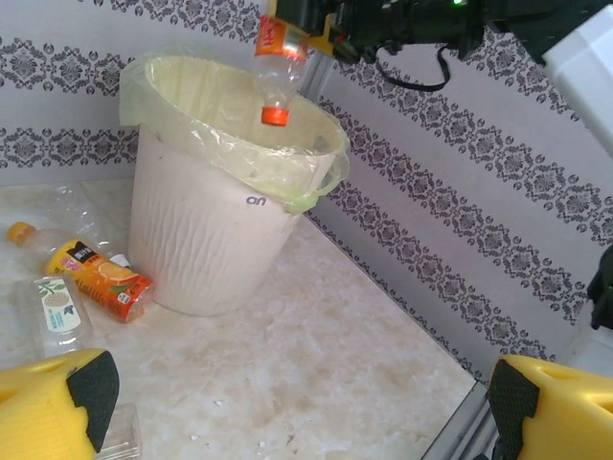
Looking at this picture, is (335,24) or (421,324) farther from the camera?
(421,324)

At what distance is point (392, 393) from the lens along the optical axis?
1.952ft

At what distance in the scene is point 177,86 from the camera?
1.732 ft

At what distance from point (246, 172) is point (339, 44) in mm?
158

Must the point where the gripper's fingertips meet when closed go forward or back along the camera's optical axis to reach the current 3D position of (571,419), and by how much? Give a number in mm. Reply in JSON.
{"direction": "back", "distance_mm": 26}

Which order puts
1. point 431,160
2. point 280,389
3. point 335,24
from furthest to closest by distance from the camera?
1. point 431,160
2. point 280,389
3. point 335,24

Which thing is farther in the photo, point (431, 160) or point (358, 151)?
point (358, 151)

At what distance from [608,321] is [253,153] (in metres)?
0.350

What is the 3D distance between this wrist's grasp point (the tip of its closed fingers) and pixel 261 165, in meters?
0.321

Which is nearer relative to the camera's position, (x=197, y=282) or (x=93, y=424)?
(x=93, y=424)

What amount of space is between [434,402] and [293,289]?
30.1cm

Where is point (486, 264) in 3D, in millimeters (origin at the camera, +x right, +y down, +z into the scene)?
(359, 59, 723)

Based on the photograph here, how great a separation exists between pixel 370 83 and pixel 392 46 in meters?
0.493

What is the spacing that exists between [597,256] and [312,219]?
60.2cm

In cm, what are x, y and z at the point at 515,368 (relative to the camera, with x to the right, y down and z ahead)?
(4.8, 3.0, 8.4)

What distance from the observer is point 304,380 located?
1.796 ft

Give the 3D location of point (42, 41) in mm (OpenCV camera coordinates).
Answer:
(-360, -268, 522)

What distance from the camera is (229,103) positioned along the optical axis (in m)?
0.600

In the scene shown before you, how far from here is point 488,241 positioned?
2.334 ft

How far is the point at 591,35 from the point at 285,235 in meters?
0.369

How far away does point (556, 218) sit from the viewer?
631 millimetres

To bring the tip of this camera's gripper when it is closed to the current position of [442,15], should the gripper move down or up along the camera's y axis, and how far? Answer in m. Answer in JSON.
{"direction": "up", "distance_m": 0.216}

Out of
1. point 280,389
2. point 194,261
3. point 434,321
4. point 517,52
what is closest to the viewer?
point 194,261

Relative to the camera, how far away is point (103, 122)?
2.136ft

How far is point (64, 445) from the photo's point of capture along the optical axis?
0.246 ft

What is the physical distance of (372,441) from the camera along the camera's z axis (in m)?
0.515

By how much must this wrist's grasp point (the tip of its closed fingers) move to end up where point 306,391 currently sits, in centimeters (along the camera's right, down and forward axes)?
(0.9, 19.2, 44.3)
